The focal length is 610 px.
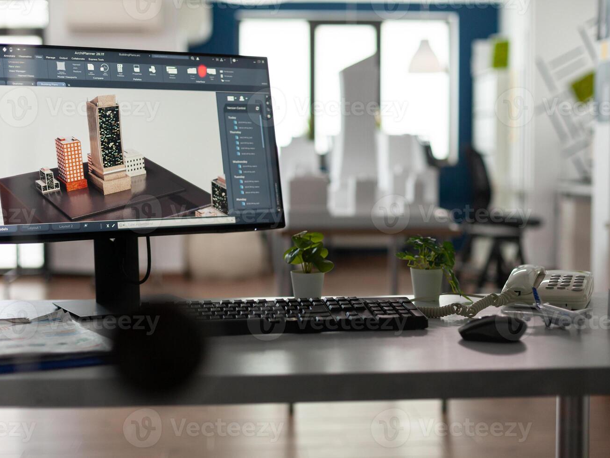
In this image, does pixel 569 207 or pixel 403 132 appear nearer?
pixel 569 207

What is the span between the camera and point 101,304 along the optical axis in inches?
44.1

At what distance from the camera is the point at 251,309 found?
100cm

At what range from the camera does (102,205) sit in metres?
1.08

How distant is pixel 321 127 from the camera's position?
6.84m

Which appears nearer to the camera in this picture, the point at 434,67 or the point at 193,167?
the point at 193,167

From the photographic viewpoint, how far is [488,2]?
263 inches

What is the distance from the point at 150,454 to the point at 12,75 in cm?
137

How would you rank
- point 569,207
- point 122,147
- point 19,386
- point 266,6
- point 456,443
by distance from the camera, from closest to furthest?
point 19,386
point 122,147
point 456,443
point 569,207
point 266,6

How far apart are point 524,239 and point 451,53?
2.36 meters

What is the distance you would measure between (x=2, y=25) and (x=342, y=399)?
584 cm

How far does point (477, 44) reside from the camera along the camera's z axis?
6.48 metres

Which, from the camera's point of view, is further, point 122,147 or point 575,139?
point 575,139

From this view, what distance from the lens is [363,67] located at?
2900 millimetres

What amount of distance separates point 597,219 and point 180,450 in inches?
102

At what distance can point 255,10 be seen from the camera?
6.63m

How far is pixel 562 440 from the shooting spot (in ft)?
3.40

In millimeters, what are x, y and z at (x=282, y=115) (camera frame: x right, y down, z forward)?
(-237, -1174, 6322)

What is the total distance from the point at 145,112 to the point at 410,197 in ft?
7.97

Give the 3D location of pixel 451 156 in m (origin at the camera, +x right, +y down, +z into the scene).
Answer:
(1.65, -0.81, 6.90)

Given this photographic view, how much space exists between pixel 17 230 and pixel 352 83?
2167mm

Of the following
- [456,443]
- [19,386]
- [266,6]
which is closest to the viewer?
[19,386]

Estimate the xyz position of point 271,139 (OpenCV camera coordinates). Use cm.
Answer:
(-7, -18, 121)
